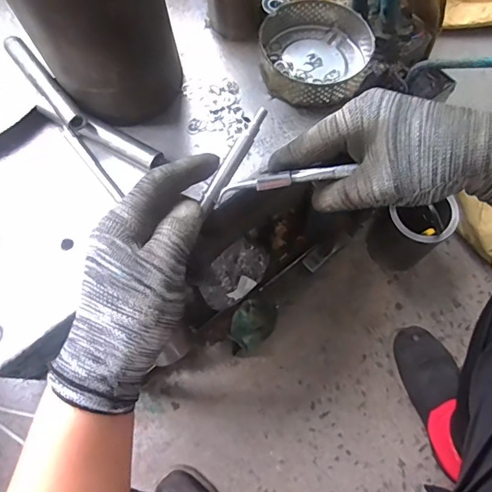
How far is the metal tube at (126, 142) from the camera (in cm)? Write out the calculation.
Endpoints: (82, 117), (168, 162)
True size ~ 10.0 cm
Size in pixels = sqrt((168 - 82)**2 + (162 - 117)**2) = 97 px
Focal length ~ 440 px
Depth = focal length * true size / size in pixels = 440 * 10.0 / 97 = 45.4 cm
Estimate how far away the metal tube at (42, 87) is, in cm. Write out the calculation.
Endpoints: (5, 38), (82, 128)
True size ~ 12.5 cm
Size in pixels = sqrt((82 - 5)**2 + (128 - 38)**2) = 118 px
Depth = focal length * true size / size in pixels = 440 * 12.5 / 118 = 46.6 cm
